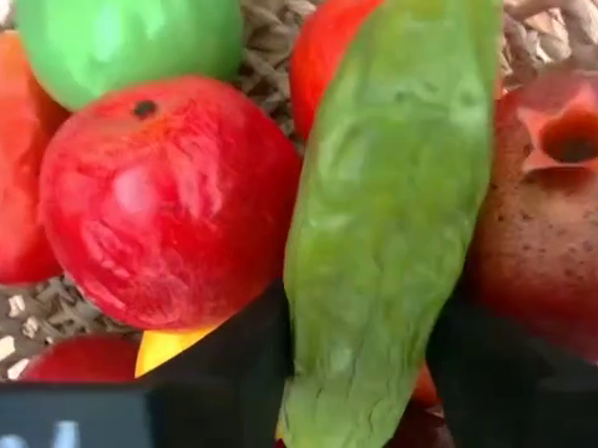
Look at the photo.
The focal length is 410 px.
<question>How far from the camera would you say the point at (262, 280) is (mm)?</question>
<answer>125 millimetres.</answer>
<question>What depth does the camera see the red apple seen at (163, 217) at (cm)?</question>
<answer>10.7 centimetres.</answer>
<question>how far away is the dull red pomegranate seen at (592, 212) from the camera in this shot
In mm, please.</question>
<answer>73 millimetres.</answer>
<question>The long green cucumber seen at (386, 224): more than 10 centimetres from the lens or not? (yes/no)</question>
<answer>No.</answer>
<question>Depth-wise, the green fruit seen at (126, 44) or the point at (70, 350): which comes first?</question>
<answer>The green fruit seen at (126, 44).</answer>
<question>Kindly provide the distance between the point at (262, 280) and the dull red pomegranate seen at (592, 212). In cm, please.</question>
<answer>8.7 centimetres.</answer>
